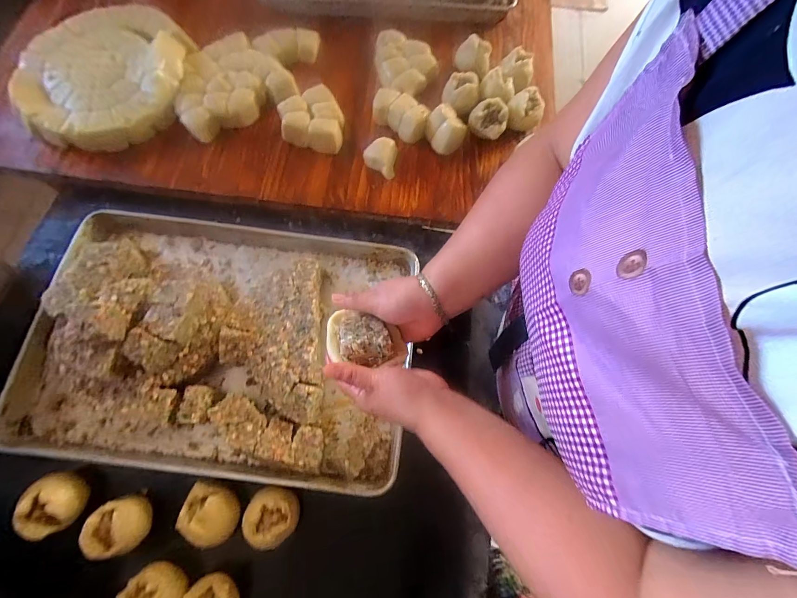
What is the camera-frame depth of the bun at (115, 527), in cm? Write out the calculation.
Opposite edges: (82, 527), (151, 527)
Actual span parallel to the image plane: about 9.8 cm
Apparent span = 151 - 82 = 69 px
Focal length: about 350 px
Distance from the camera = focal length * actual span / apparent span = 350 * 9.8 / 69 = 49.7 cm
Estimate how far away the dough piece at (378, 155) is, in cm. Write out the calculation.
Opposite edges: (385, 136), (386, 179)
Actual span parallel to the image plane: about 8.2 cm
Apparent span = sqrt((386 - 385)^2 + (179 - 136)^2) = 43 px
Distance from the camera = focal length * actual span / apparent span = 350 * 8.2 / 43 = 66.7 cm
